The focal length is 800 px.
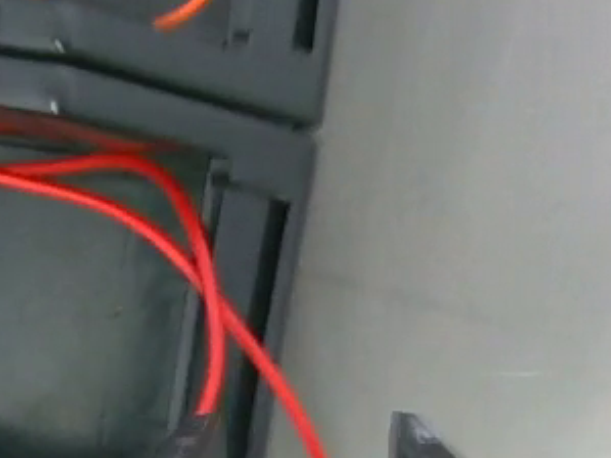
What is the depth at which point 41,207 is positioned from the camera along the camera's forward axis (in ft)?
0.736

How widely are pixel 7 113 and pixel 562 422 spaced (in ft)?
0.503

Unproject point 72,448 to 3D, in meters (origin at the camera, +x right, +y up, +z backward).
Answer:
(-0.067, -0.063, -0.221)

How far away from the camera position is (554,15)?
21.0 cm

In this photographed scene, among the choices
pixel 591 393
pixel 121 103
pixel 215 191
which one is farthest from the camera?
pixel 591 393

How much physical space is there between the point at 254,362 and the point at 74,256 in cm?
7.4

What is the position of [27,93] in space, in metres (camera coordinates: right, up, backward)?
(-0.049, 0.023, -0.143)

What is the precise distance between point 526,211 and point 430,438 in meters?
0.099

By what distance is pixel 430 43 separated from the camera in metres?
0.214

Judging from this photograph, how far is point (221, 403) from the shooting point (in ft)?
0.573

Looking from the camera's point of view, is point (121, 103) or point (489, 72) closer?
point (121, 103)

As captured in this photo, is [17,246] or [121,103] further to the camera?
[17,246]

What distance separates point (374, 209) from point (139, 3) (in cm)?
8.4

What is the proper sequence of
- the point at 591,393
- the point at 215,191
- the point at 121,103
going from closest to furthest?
the point at 121,103, the point at 215,191, the point at 591,393

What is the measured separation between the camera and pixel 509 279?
0.687ft

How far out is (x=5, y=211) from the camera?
0.226 m

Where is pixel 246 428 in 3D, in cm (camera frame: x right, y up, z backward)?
(-1.4, -4.6, -18.1)

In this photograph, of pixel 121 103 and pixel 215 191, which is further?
pixel 215 191

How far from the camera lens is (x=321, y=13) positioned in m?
0.181

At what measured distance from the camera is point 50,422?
0.222 m

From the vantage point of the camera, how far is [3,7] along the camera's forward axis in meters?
0.142

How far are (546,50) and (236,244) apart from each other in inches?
3.83

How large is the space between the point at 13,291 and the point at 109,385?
38mm
